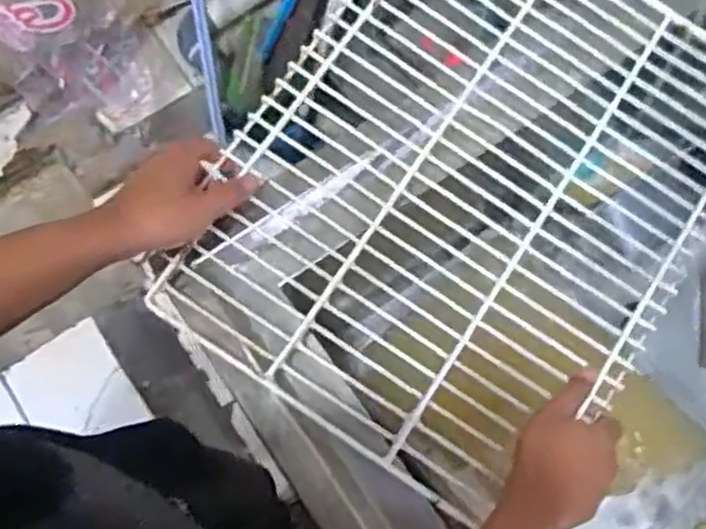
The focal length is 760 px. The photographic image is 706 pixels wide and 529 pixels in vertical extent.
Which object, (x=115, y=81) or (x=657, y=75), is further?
(x=115, y=81)

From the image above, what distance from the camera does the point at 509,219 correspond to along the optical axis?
2.141ft

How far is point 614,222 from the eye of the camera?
0.65 meters

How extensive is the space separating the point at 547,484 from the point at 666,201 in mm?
272

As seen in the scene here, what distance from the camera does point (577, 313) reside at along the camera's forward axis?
632mm

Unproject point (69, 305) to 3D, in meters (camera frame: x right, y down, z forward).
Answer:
(-0.529, 0.077, 1.502)

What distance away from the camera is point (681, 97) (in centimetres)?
68.5

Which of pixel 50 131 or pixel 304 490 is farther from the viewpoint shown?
pixel 50 131

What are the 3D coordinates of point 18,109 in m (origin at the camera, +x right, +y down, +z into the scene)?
(-0.629, -0.295, 1.515)

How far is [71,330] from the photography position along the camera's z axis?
142.9cm

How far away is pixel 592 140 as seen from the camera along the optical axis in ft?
2.17

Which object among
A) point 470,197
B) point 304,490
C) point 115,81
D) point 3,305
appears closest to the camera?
point 3,305

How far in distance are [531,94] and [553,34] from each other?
0.213 ft

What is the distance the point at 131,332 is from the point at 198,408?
19.1 cm

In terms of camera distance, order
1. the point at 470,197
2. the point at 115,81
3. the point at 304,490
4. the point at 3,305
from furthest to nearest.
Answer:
the point at 115,81
the point at 470,197
the point at 304,490
the point at 3,305

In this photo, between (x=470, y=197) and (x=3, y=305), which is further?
(x=470, y=197)

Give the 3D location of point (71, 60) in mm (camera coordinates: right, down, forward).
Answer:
(-515, -378, 1465)

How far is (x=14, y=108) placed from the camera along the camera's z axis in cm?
151.4

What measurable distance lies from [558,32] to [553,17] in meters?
0.02

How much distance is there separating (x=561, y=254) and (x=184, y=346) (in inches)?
36.47

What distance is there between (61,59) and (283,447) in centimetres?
110.9

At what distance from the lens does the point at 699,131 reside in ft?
2.21

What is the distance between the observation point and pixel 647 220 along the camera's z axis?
64.6 cm
